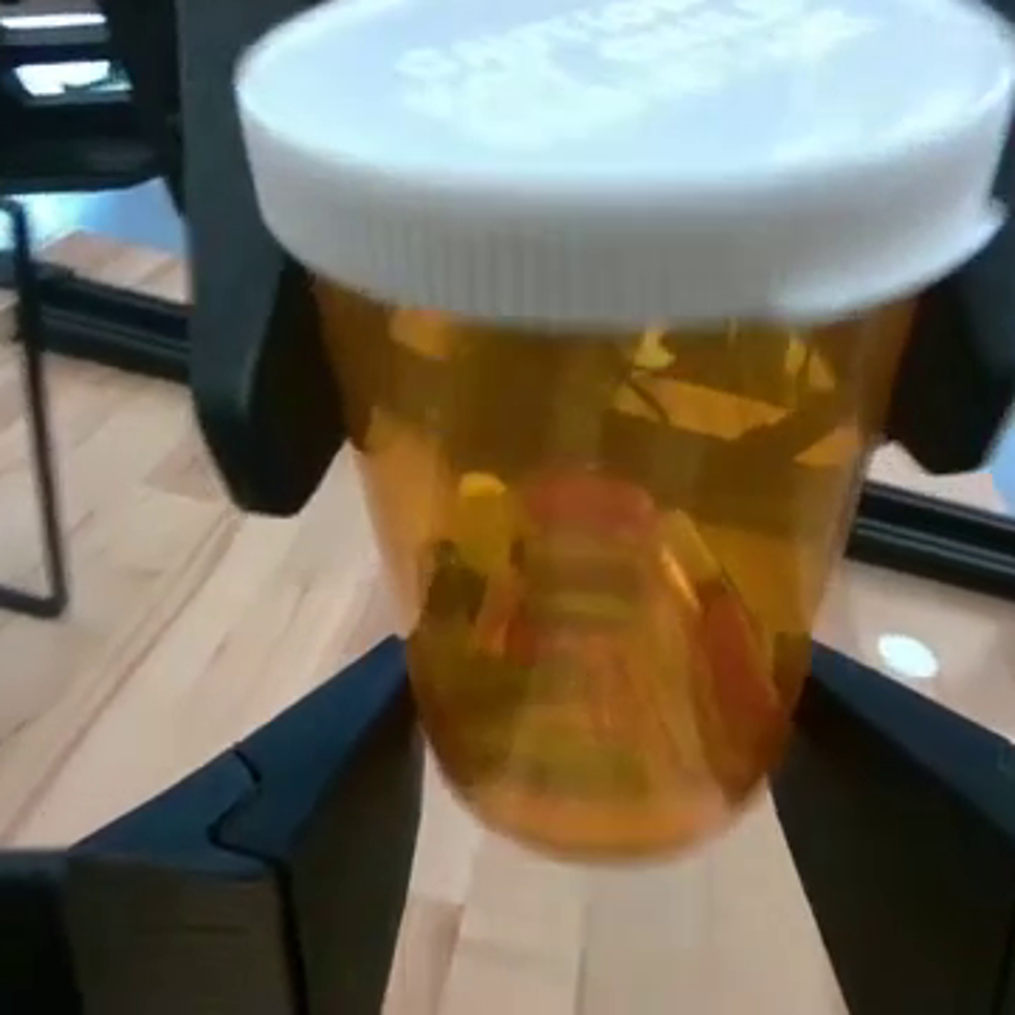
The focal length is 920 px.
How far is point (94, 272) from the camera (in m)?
0.661
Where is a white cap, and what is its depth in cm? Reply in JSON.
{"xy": [542, 159], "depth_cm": 4.7}
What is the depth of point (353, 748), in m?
0.075
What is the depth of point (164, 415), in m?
0.543
